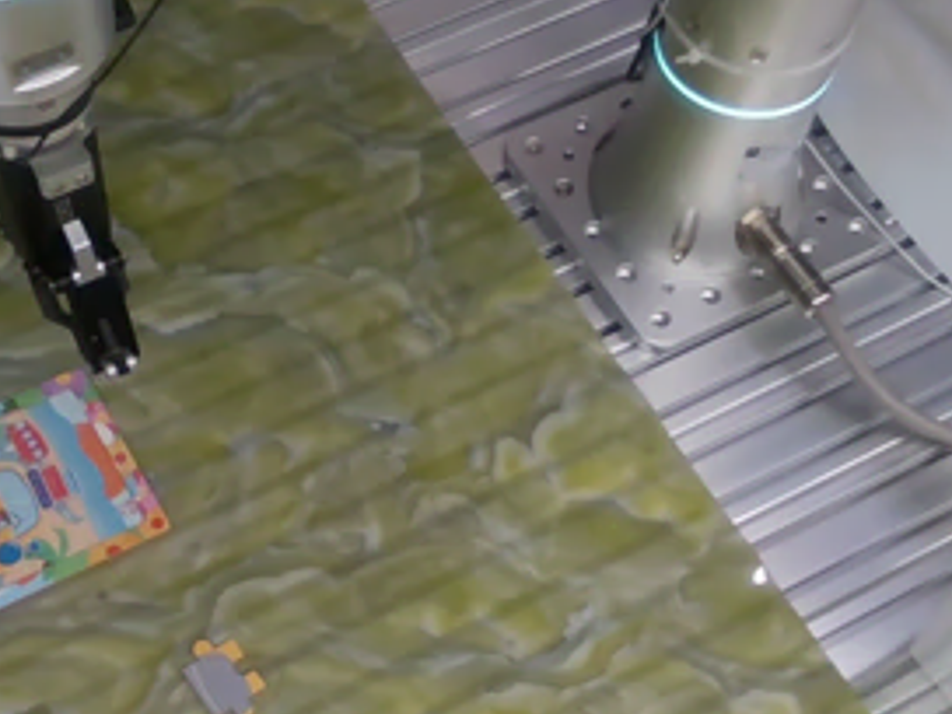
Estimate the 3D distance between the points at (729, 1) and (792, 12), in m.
0.039
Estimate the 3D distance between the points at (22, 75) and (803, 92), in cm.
57.3
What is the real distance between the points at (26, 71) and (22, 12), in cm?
3.3
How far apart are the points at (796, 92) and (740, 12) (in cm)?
8.5
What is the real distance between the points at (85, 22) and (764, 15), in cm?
47.9
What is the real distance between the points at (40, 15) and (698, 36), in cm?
51.0
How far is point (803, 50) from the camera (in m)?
1.031
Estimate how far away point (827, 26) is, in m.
1.018
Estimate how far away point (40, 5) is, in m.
0.696
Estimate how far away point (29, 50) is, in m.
0.711
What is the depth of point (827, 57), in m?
1.052
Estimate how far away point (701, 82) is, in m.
1.074
